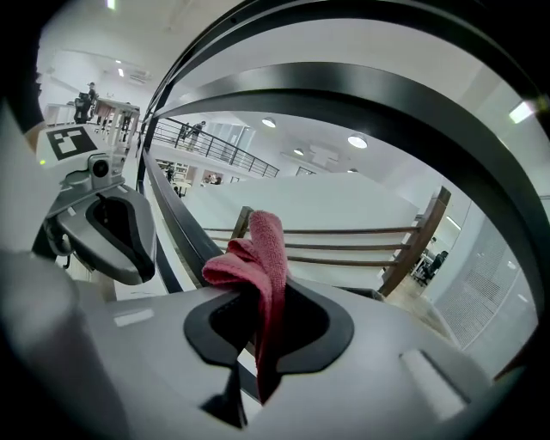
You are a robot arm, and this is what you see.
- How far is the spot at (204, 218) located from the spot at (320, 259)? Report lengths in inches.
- Roughly 87.9 inches in a straight line.
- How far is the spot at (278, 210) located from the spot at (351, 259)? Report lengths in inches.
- Roughly 37.0 inches in a straight line.
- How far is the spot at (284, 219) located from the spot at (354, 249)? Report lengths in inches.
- Roughly 31.5 inches in a straight line.
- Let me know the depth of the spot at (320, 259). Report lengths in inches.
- About 47.5 inches from the camera.
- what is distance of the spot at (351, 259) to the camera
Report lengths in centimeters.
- Somewhere near 106.7 centimeters.
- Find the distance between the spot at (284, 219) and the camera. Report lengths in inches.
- Depth: 58.0 inches.
